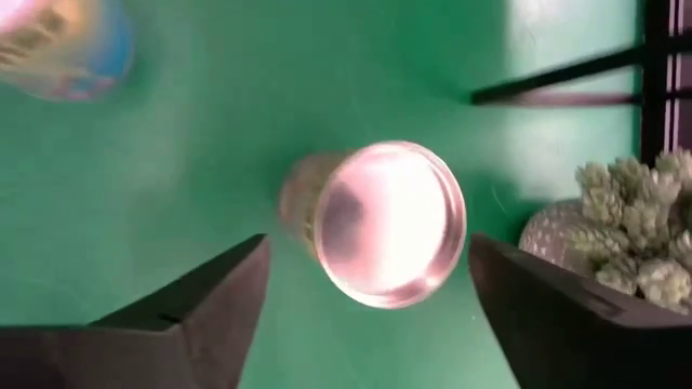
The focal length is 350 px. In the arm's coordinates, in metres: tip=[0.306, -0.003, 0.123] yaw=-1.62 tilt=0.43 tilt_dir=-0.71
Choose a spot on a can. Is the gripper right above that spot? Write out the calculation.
Can: at (373, 206)
Where the gripper would land: (347, 237)
Error right in the image ≈ 0.011 m
Error up in the image ≈ 0.013 m
Image right, in the arm's axes = (cos(yaw), sin(yaw)) = (cos(-1.62), sin(-1.62)) = (-0.049, -0.999)
Image up, in the arm's axes = (-sin(yaw), cos(yaw)) = (0.999, -0.049)
Move = error right × image right + error up × image up = 0.011 × (-0.049, -0.999) + 0.013 × (0.999, -0.049) = (0.012, -0.012) m
Target = tip + move = (0.306, -0.003) + (0.012, -0.012) = (0.318, -0.015) m
Distance to move = √(0.012² + (-0.012)²) = 0.017 m
Lined up (within 0.02 m)? 0.017 < 0.02, so yes
